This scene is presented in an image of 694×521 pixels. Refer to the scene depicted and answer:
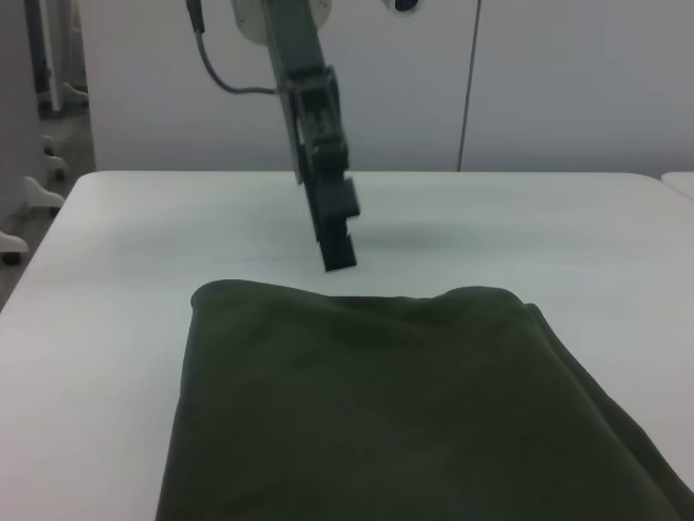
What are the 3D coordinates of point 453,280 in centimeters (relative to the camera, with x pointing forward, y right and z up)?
(54.4, 7.8, -1.4)

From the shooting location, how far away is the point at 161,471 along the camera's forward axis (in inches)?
13.45

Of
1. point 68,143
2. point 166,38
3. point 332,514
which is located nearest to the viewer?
point 332,514

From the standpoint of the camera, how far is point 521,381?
15.87 inches

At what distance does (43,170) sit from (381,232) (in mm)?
2353

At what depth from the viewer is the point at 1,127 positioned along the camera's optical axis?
2318mm

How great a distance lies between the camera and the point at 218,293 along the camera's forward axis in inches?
18.64

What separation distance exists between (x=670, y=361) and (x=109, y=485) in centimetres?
32.5

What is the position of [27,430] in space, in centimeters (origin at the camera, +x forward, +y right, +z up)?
(36.4, -15.7, -8.3)

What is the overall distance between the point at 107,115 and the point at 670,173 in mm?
607

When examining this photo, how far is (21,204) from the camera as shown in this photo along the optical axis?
2.475 m

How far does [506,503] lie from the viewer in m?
0.319

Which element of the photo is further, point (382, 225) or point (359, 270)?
point (382, 225)

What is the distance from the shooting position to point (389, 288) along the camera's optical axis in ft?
1.728

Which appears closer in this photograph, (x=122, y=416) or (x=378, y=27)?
(x=122, y=416)

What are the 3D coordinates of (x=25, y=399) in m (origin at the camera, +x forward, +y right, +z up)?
(0.386, -0.168, -0.073)

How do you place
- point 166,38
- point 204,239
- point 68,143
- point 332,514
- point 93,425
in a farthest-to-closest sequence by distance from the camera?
point 68,143
point 166,38
point 204,239
point 93,425
point 332,514

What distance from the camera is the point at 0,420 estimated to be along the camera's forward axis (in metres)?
0.370

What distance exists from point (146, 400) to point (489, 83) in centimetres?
56.3

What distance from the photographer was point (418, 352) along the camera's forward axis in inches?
16.80

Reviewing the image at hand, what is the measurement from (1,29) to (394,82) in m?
1.952

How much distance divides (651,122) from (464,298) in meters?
0.477

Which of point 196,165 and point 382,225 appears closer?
point 382,225
